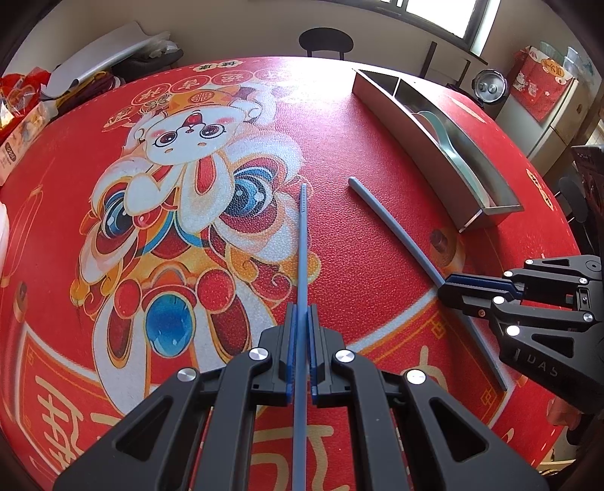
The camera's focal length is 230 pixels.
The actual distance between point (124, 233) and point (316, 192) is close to 15.7 centimetres.
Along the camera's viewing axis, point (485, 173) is 19.3 centimetres out.
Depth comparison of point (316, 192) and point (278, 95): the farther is point (278, 95).
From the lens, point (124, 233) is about 14.3 centimetres away.
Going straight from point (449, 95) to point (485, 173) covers 43.6 centimetres.
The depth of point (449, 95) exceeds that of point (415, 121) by 22.8 centimetres.
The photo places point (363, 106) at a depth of 26.9 centimetres.
